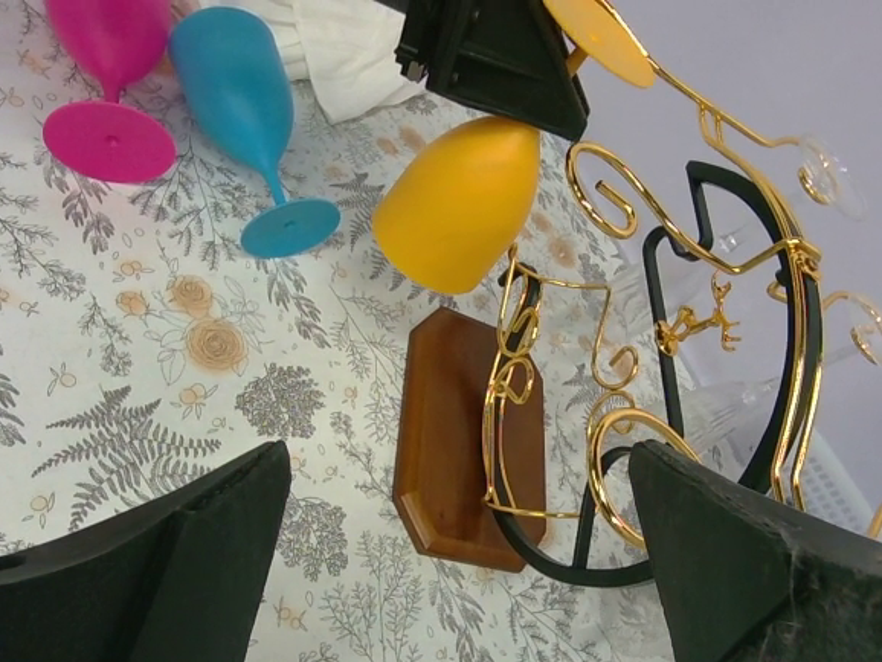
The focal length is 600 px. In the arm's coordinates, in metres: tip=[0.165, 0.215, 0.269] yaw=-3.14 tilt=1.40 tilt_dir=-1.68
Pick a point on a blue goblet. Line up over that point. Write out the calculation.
Blue goblet: pixel (225, 57)
Going straight down, the gripper lands at: (221, 587)
Gap right in the image ≈ -0.078 m
Gap up in the image ≈ 0.349 m
Image right, in the arm's axes = (cos(yaw), sin(yaw)) = (cos(-3.14), sin(-3.14)) = (-1.000, -0.002)
Image up, in the arm's axes = (-sin(yaw), cos(yaw)) = (0.002, -1.000)
Move = gap right × image right + gap up × image up = -0.078 × (-1.000, -0.002) + 0.349 × (0.002, -1.000) = (0.079, -0.349) m
Target = tip + move = (0.165, 0.215) + (0.079, -0.349) = (0.244, -0.134) m
Length of the move = √(0.079² + (-0.349)²) = 0.358 m
Lined up before moving (within 0.02 m)? 0.358 ≥ 0.02, so no
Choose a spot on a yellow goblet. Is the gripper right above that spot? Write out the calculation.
Yellow goblet: pixel (452, 214)
Going straight down, the gripper lands at: (221, 587)
Gap right in the image ≈ 0.056 m
Gap up in the image ≈ 0.188 m
Image right, in the arm's axes = (cos(yaw), sin(yaw)) = (cos(-3.14), sin(-3.14)) = (-1.000, -0.002)
Image up, in the arm's axes = (-sin(yaw), cos(yaw)) = (0.002, -1.000)
Move = gap right × image right + gap up × image up = 0.056 × (-1.000, -0.002) + 0.188 × (0.002, -1.000) = (-0.056, -0.188) m
Target = tip + move = (0.165, 0.215) + (-0.056, -0.188) = (0.109, 0.027) m
Length of the move = √((-0.056)² + (-0.188)²) = 0.196 m
Lined up (within 0.02 m)? 0.196 ≥ 0.02, so no
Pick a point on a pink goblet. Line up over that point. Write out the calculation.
Pink goblet: pixel (107, 141)
Going straight down, the gripper lands at: (221, 587)
Gap right in the image ≈ -0.130 m
Gap up in the image ≈ 0.259 m
Image right, in the arm's axes = (cos(yaw), sin(yaw)) = (cos(-3.14), sin(-3.14)) = (-1.000, -0.002)
Image up, in the arm's axes = (-sin(yaw), cos(yaw)) = (0.002, -1.000)
Move = gap right × image right + gap up × image up = -0.130 × (-1.000, -0.002) + 0.259 × (0.002, -1.000) = (0.131, -0.259) m
Target = tip + move = (0.165, 0.215) + (0.131, -0.259) = (0.296, -0.044) m
Length of the move = √(0.131² + (-0.259)²) = 0.290 m
Lined up before moving (within 0.02 m)? 0.290 ≥ 0.02, so no
